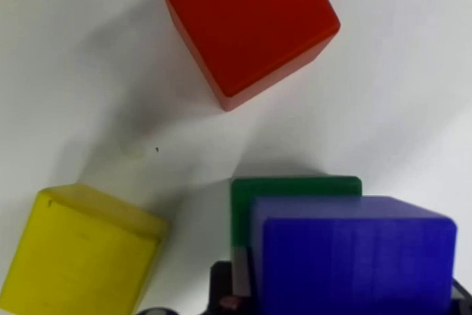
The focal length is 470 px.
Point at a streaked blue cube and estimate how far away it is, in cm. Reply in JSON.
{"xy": [351, 252], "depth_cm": 12.1}
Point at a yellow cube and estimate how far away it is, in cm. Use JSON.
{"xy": [90, 242], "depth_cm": 17.7}
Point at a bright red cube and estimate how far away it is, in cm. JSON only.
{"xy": [255, 21], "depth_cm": 17.0}
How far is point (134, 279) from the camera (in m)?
0.180
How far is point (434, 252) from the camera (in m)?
0.122
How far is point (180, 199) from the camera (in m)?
0.226
